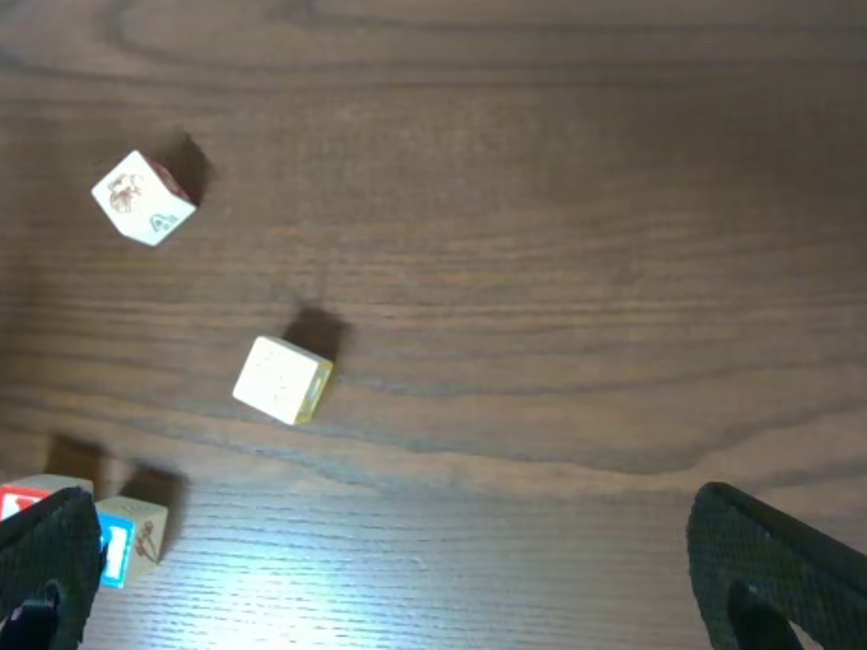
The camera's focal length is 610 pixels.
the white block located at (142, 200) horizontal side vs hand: Left
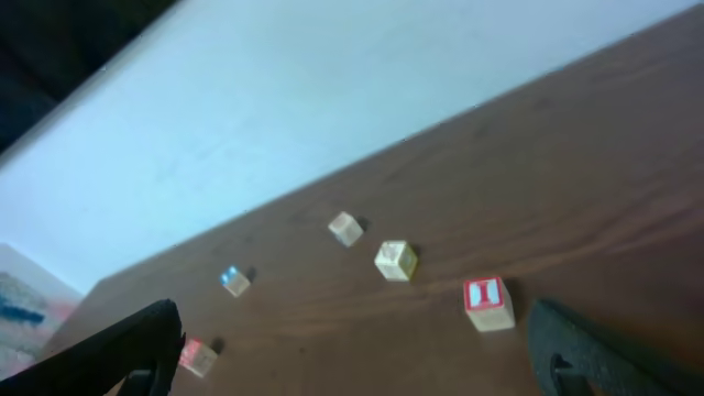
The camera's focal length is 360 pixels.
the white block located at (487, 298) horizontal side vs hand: Right
